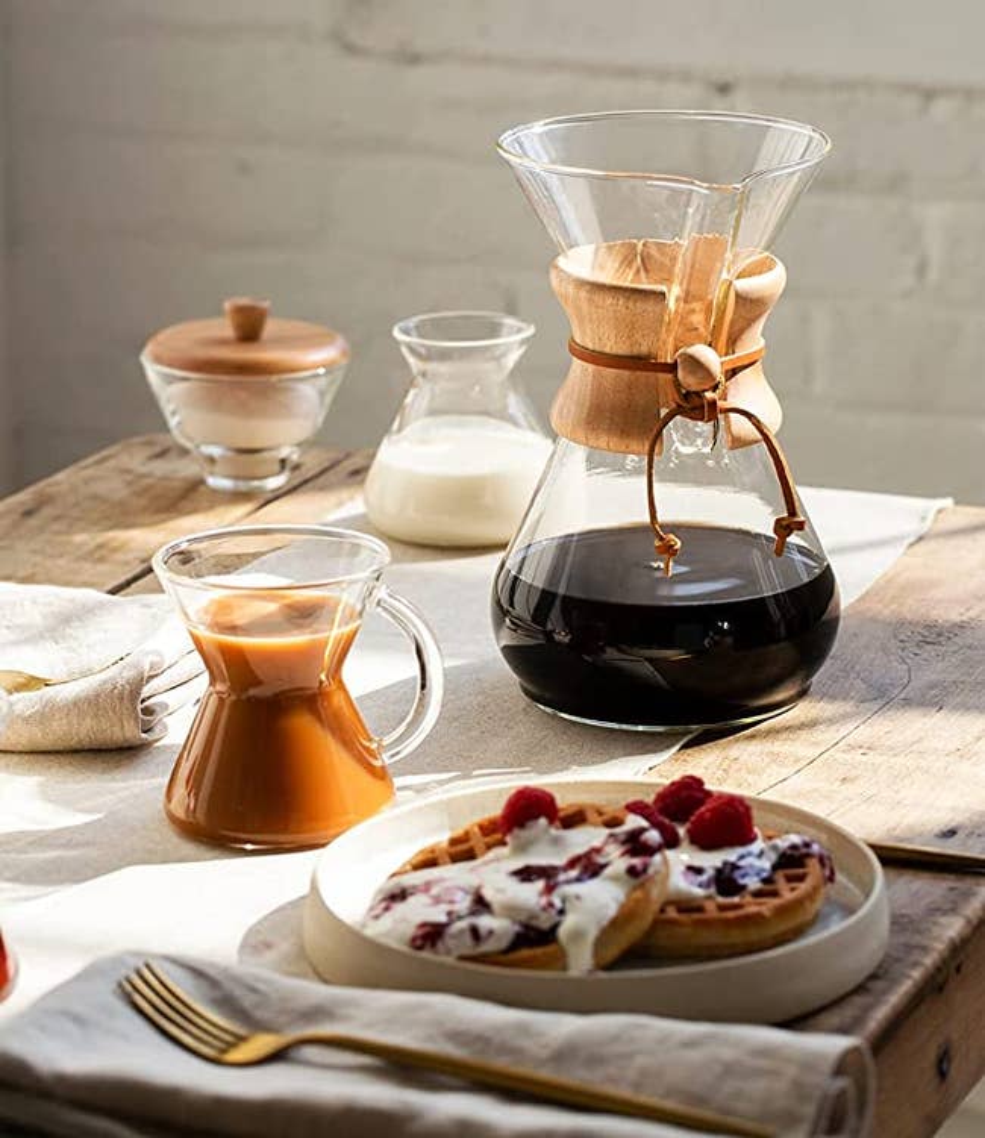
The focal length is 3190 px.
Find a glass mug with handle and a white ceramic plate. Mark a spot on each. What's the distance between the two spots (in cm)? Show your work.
Glass mug with handle: pixel (287, 684), depth ≈ 112.4 cm
White ceramic plate: pixel (619, 988), depth ≈ 97.9 cm
Offset across the image ≈ 14.2 cm
Depth offset = 112.4 - 97.9 = 14.5 cm
Total distance = √(offset across the image² + depth offset²) = √(14.2² + 14.5²) = 20.3 cm
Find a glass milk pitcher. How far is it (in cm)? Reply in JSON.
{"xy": [459, 434], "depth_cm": 150.6}
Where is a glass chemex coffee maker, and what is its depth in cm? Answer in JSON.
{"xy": [666, 429], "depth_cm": 123.6}
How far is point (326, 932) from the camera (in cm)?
102.1
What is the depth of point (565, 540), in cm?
124.1
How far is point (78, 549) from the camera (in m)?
1.520
